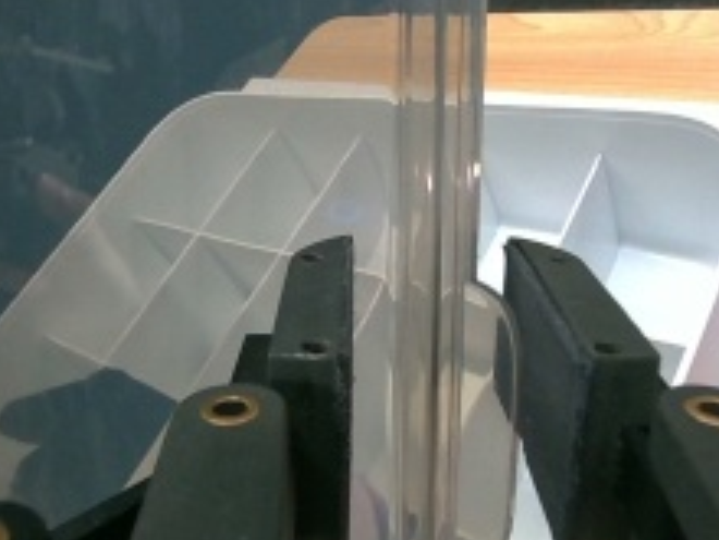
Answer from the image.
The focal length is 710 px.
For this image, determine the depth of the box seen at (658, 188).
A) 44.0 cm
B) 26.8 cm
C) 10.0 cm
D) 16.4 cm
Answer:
B) 26.8 cm
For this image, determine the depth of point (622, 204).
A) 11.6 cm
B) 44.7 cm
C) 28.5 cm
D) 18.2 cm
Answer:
C) 28.5 cm
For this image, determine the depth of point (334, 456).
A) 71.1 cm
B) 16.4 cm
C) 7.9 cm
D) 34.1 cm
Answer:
C) 7.9 cm
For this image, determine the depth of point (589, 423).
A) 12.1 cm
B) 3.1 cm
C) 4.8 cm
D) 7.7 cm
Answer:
D) 7.7 cm
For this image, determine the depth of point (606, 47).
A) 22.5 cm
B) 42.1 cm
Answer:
B) 42.1 cm
